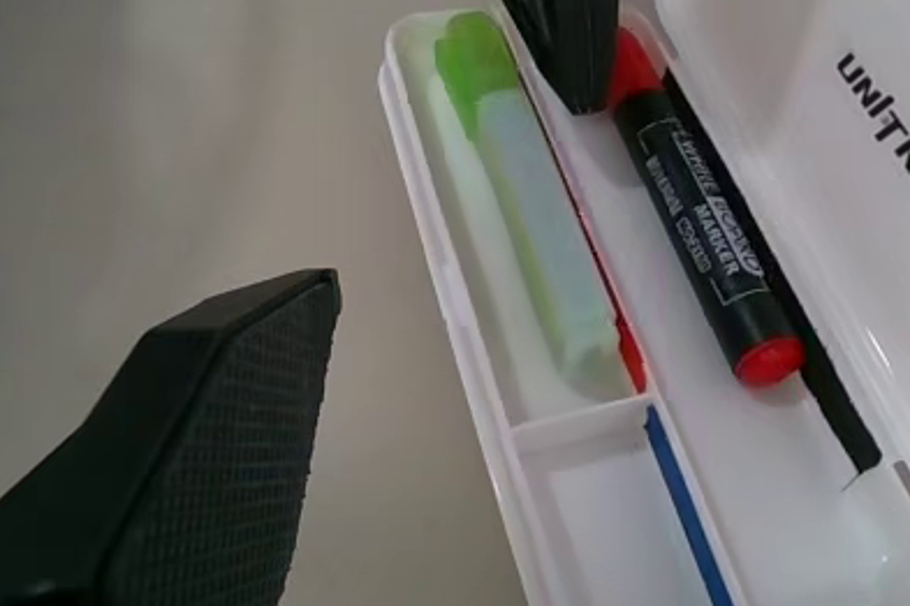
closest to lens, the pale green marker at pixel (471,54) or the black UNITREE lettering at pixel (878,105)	the black UNITREE lettering
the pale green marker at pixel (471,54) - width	1.9 cm
